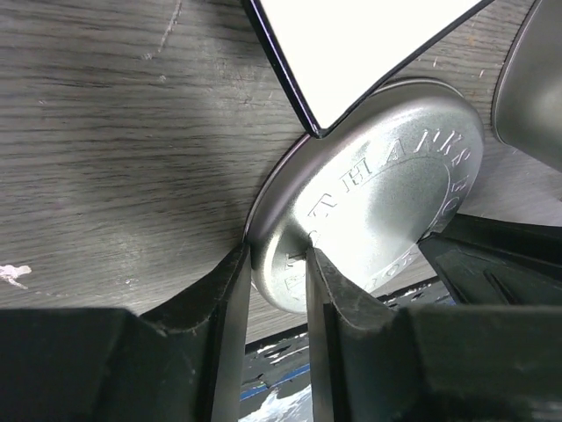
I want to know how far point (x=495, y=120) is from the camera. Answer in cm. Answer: 17.8
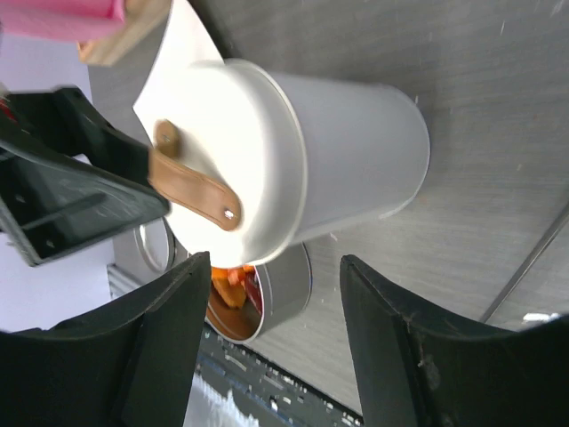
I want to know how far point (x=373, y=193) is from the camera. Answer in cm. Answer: 20.5
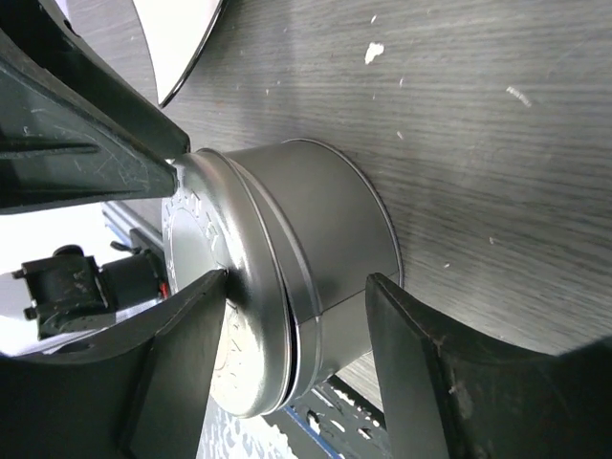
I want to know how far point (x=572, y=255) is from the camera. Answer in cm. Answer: 12.1
